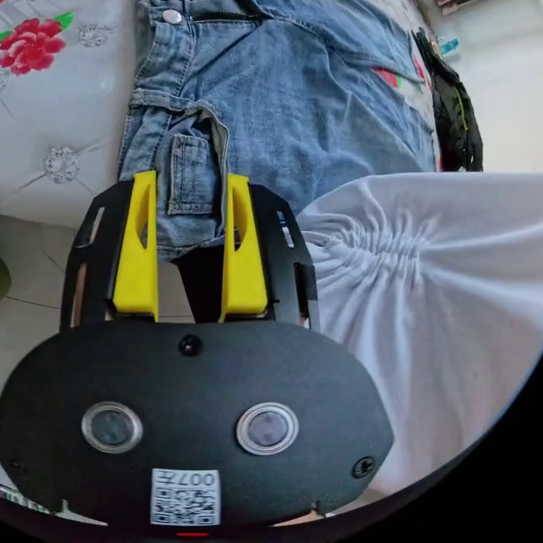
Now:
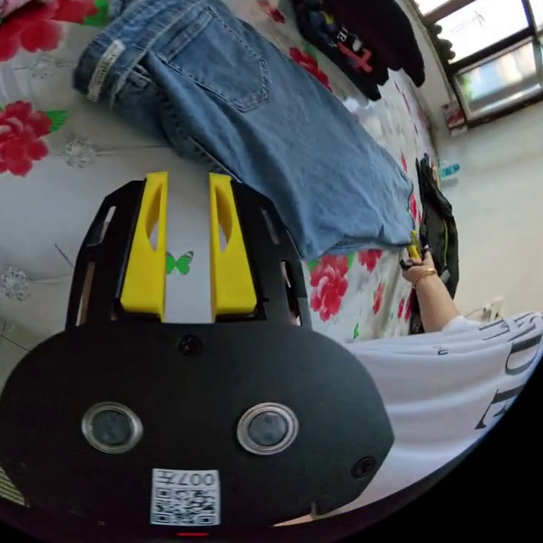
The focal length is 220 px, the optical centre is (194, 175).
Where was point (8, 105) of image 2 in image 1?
[17, 26]
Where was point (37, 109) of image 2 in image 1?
[44, 19]
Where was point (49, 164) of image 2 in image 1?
[69, 52]
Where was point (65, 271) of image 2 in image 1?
[107, 132]
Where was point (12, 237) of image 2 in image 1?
[49, 119]
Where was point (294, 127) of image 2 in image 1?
out of view
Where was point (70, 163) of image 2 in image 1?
[87, 45]
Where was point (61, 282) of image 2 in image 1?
[105, 144]
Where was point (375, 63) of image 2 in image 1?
out of view
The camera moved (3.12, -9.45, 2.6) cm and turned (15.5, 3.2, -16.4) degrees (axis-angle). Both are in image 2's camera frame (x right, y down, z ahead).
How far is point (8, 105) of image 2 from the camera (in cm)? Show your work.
Same point in image 1: (17, 26)
Lens distortion: too large to triangulate
Depth by eye ≈ 16.9 cm
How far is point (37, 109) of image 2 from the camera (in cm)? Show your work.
Same point in image 1: (44, 19)
Lens distortion: too large to triangulate
Depth by eye ≈ 18.2 cm
